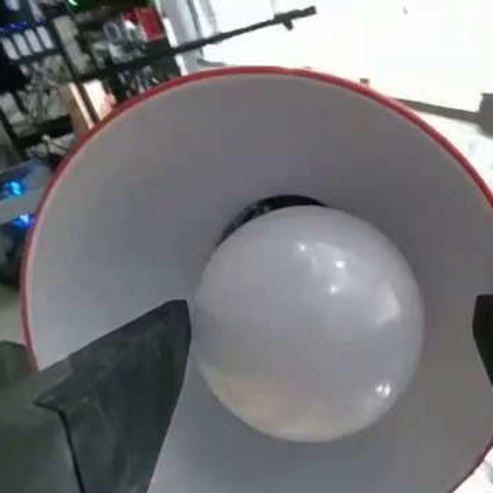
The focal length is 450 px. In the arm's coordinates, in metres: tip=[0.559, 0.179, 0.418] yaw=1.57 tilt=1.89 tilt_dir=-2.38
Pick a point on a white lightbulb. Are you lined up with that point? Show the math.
White lightbulb: at (310, 321)
Where the gripper would land if it went straight down: (273, 349)
Gap right in the picture: about 0.000 m
Gap up in the picture: about -0.008 m (as if seen from straight overhead; perspective puts the point's pixel above the landing spot)
Picture right, in the arm's axes = (cos(yaw), sin(yaw)) = (cos(1.57), sin(1.57)) = (0.001, 1.000)
Picture up, in the arm's axes = (-sin(yaw), cos(yaw)) = (-1.000, 0.001)
Move = gap right * picture right + gap up * picture up = 0.000 * (0.001, 1.000) + (-0.008) * (-1.000, 0.001) = (0.008, 0.000) m
New position = tip + move = (0.559, 0.179) + (0.008, 0.000) = (0.567, 0.179) m
Length of the move = sqrt(0.008^2 + 0.000^2) = 0.008 m
Lined up (within 0.02 m)? 0.008 < 0.02, so yes
